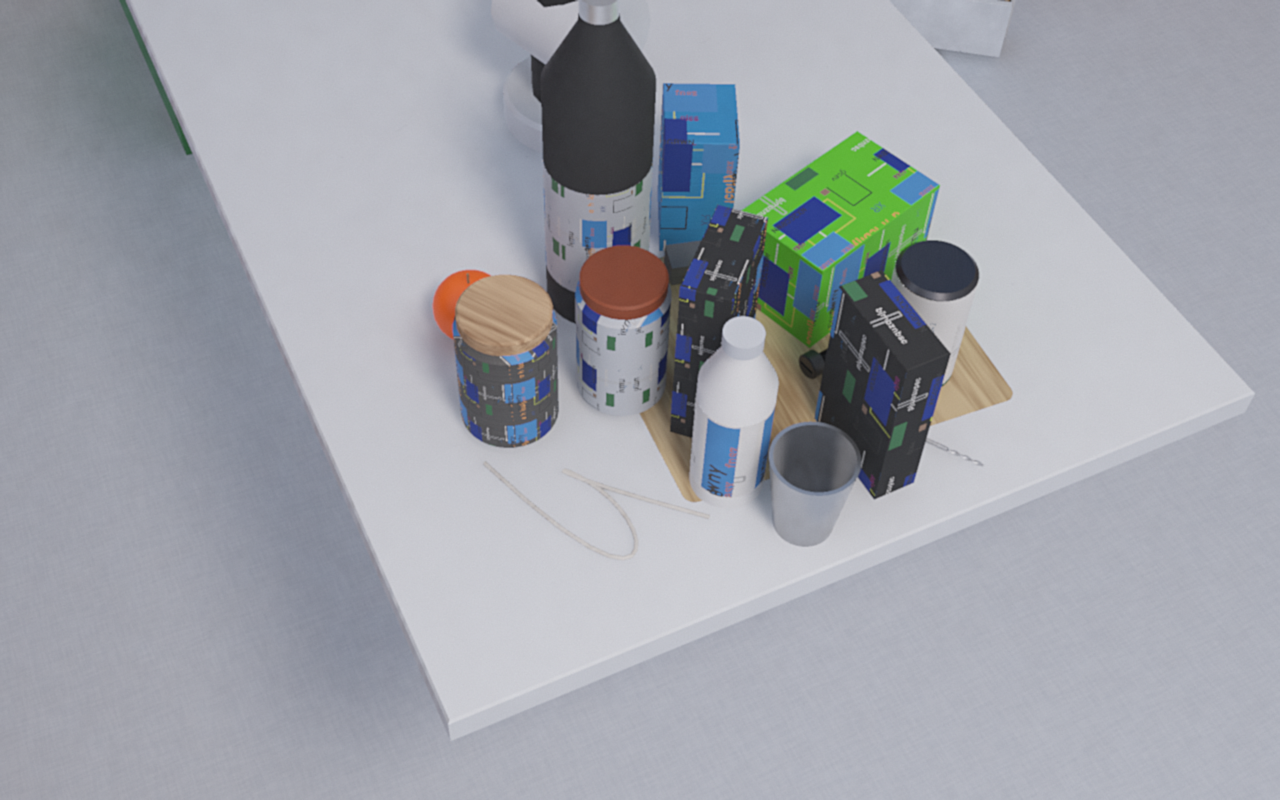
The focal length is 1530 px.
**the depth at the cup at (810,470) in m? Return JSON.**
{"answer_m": 1.18}

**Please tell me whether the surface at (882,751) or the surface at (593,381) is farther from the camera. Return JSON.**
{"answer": "surface at (882,751)"}

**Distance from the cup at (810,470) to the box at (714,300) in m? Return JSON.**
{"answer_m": 0.17}

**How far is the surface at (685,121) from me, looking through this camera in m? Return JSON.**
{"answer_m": 1.29}

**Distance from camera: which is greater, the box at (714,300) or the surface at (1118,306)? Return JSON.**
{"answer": "surface at (1118,306)"}

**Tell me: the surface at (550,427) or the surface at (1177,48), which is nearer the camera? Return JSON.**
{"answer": "surface at (550,427)"}

